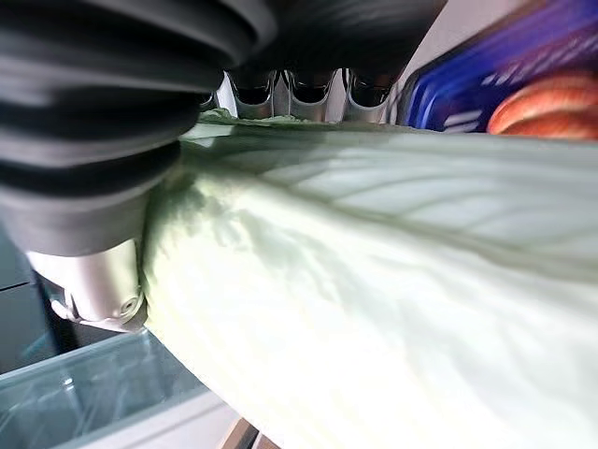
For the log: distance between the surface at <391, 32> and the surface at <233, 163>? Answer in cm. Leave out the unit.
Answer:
5.3
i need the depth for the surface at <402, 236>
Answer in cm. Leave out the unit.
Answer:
6.7
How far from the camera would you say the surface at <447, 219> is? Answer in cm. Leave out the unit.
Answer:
6.8
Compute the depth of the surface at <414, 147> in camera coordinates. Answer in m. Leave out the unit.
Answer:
0.083
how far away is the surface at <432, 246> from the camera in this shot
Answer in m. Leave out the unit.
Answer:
0.064
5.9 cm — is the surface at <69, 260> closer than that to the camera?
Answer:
no
